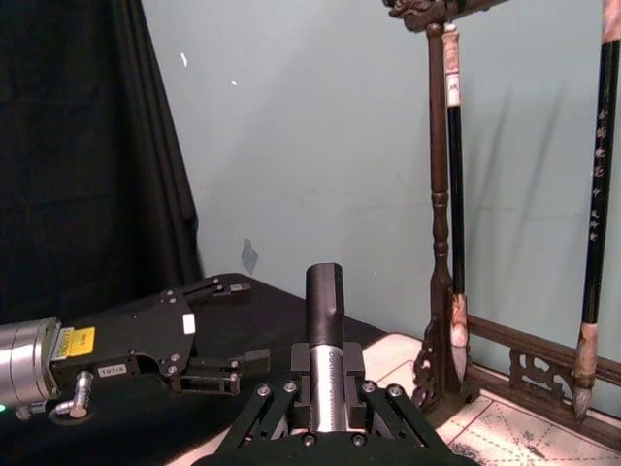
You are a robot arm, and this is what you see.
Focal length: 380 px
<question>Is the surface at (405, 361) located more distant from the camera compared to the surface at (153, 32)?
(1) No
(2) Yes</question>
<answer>1</answer>
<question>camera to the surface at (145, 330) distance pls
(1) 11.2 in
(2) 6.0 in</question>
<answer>1</answer>
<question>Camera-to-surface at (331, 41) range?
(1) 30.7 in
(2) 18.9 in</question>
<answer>2</answer>
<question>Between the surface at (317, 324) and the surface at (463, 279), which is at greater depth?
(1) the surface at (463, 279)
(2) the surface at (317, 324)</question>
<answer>1</answer>
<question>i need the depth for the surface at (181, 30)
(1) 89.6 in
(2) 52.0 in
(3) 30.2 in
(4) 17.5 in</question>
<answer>3</answer>
